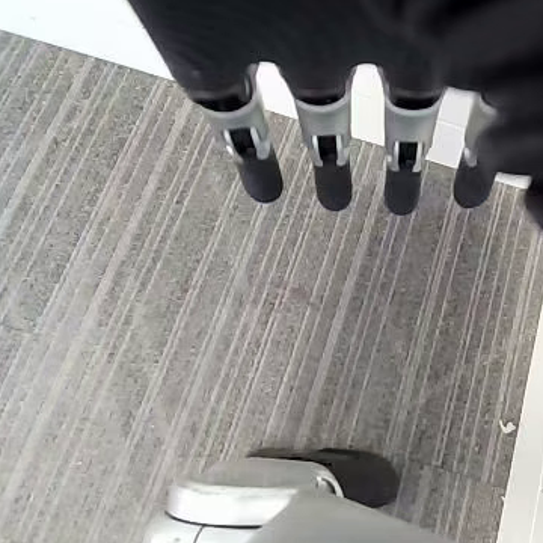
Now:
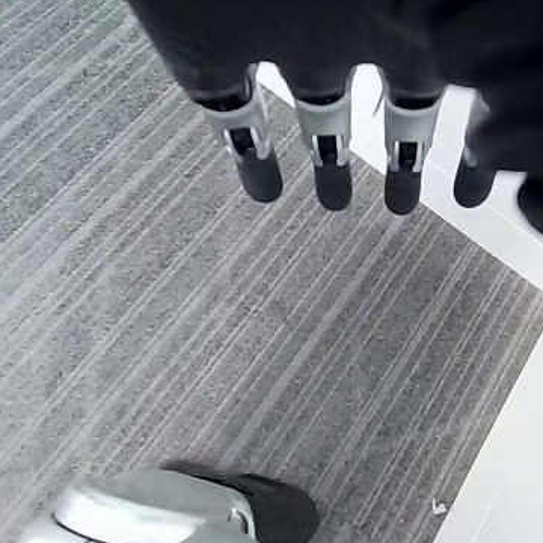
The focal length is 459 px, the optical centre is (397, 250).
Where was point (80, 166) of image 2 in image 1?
[82, 226]
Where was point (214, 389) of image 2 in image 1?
[268, 384]
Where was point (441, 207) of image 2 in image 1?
hidden
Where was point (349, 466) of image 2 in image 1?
[412, 415]
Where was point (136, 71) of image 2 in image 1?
[99, 123]
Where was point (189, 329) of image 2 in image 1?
[227, 339]
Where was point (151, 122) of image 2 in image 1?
[129, 165]
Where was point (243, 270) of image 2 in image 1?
[256, 270]
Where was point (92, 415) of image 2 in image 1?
[170, 440]
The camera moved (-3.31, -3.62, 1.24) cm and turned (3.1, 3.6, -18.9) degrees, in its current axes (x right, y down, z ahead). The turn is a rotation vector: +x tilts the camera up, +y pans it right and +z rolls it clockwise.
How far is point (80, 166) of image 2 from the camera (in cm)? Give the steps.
Same point in image 1: (82, 226)
Lens distortion: small
Without the rotation = (82, 226) rotated by (-3.1, -3.6, 18.9) degrees = (63, 141)
Disparity in y = 141 - 166 = -25 px
Pixels from centre = 141 - 250 = -109 px
Depth = (focal length * move down - pixels from centre * move ahead) / disparity = (459 * (-3.62) - (-109) * 1.24) / (-25) = (-1661.58 - (-135.16)) / (-25) = -1526.42 / (-25) = 61.1 cm
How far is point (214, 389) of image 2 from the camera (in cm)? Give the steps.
Same point in image 1: (268, 384)
Lens distortion: small
Without the rotation = (268, 384) rotated by (-3.1, -3.6, 18.9) degrees = (192, 358)
Disparity in y = 358 - 389 = -31 px
Pixels from centre = 358 - 250 = 108 px
Depth = (focal length * move down - pixels from centre * move ahead) / disparity = (459 * (-3.62) - 108 * 1.24) / (-31) = (-1661.58 - 133.92) / (-31) = -1795.5 / (-31) = 57.9 cm
